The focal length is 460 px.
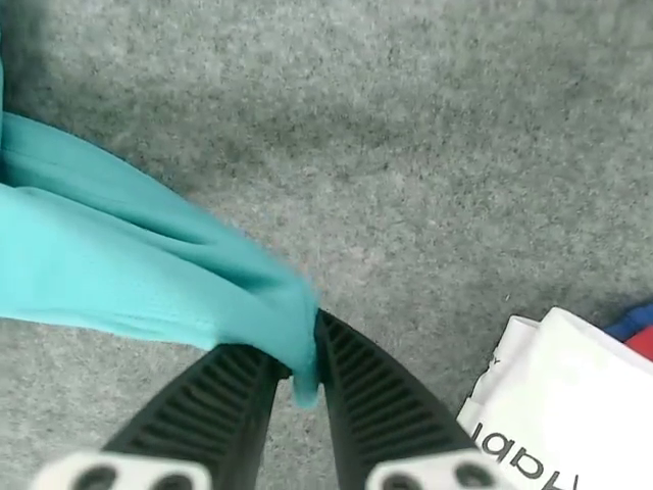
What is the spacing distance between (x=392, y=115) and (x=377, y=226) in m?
0.051

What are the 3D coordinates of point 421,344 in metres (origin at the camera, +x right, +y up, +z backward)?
(0.051, -0.052, -0.237)

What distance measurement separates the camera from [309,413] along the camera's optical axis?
0.245 m

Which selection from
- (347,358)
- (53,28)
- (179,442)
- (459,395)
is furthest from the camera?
(459,395)

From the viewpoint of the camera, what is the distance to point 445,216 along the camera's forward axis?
22.0cm

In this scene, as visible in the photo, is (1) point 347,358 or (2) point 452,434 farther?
(1) point 347,358

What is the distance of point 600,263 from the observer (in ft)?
0.754

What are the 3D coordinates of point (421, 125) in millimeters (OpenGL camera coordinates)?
(44, 53, -209)

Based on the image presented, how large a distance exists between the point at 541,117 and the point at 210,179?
0.152m

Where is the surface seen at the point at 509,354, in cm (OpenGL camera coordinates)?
(8.9, -5.4, -22.2)

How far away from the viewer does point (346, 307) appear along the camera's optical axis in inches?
9.04

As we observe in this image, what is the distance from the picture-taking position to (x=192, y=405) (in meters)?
0.092

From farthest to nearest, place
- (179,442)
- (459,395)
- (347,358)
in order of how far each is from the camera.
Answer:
(459,395) → (347,358) → (179,442)

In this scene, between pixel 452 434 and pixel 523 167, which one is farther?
pixel 523 167

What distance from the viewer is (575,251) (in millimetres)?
228

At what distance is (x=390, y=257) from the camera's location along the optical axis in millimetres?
224

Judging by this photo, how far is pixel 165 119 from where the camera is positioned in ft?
0.666

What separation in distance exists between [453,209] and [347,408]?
0.146 metres

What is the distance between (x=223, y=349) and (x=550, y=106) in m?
0.182

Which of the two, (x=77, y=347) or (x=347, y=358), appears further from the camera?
(x=77, y=347)

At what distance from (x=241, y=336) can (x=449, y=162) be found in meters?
0.141

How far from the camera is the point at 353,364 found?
0.358 feet

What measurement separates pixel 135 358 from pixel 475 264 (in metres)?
0.176
